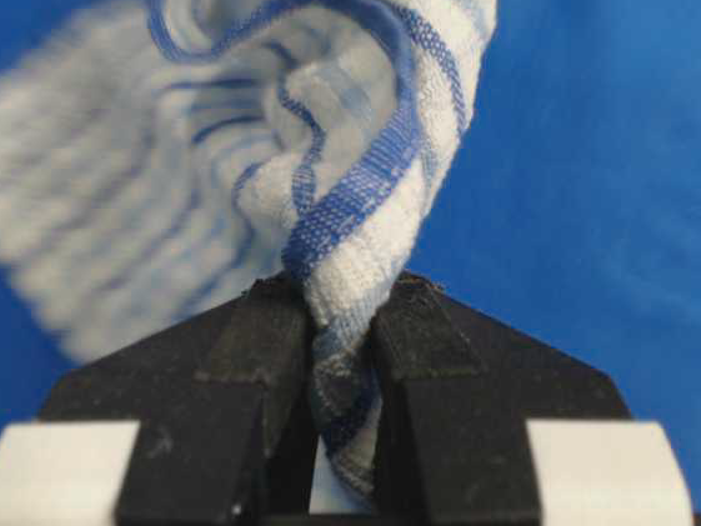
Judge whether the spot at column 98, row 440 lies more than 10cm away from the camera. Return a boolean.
False

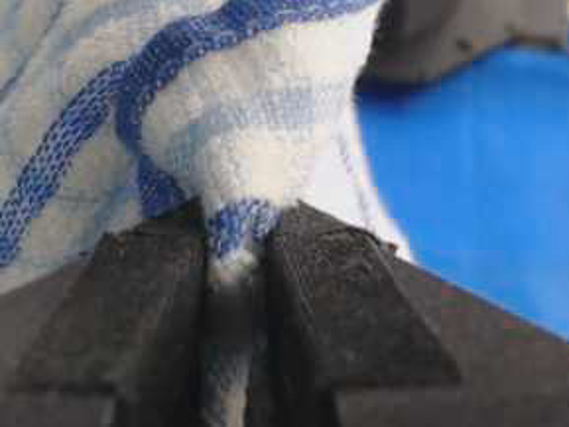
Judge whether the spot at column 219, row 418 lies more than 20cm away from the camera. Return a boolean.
False

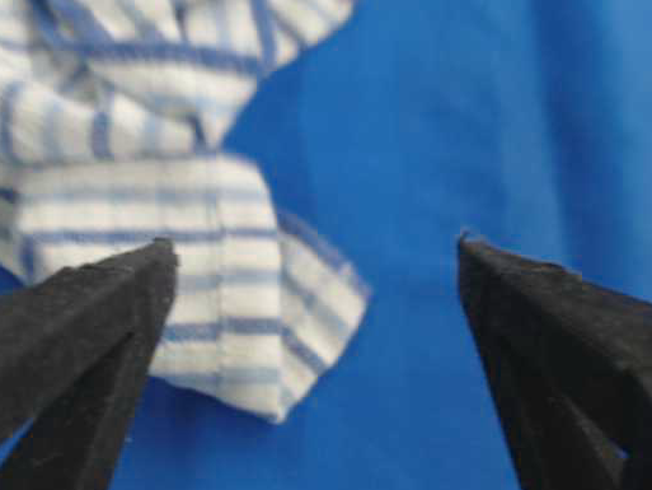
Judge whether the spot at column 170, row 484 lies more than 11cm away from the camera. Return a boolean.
True

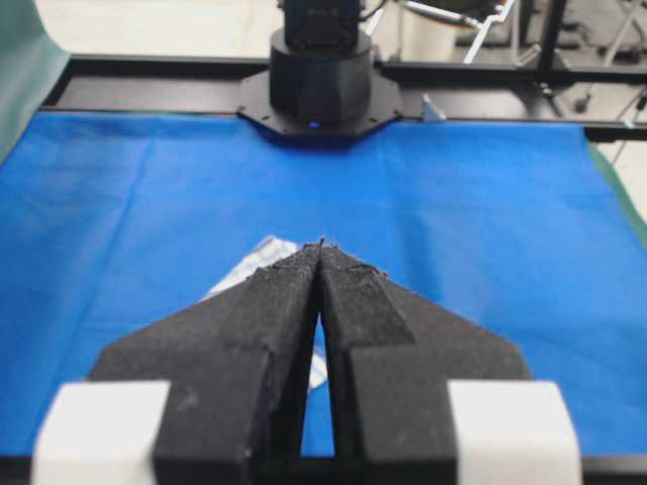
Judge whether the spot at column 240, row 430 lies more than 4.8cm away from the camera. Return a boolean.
True

